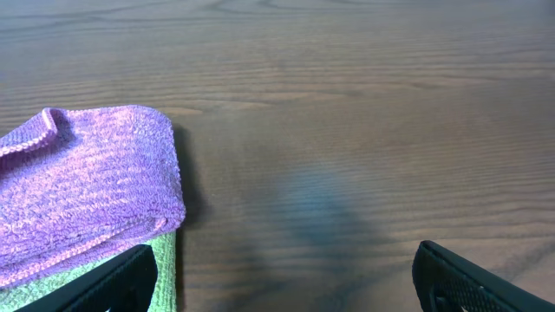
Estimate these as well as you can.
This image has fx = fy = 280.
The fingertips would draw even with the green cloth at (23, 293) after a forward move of 41 millimeters.
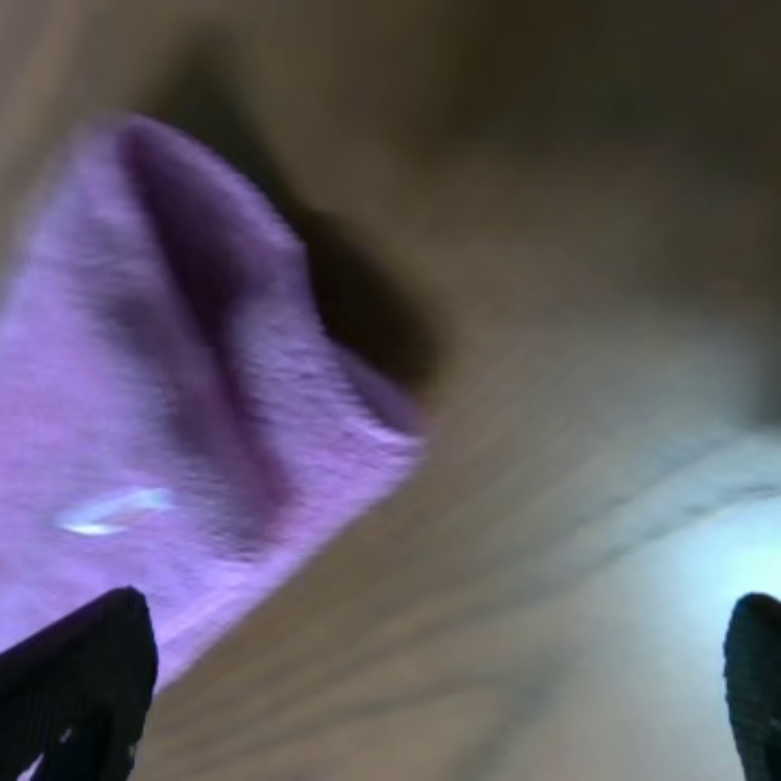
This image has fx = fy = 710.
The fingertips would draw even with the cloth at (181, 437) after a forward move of 51 millimeters.
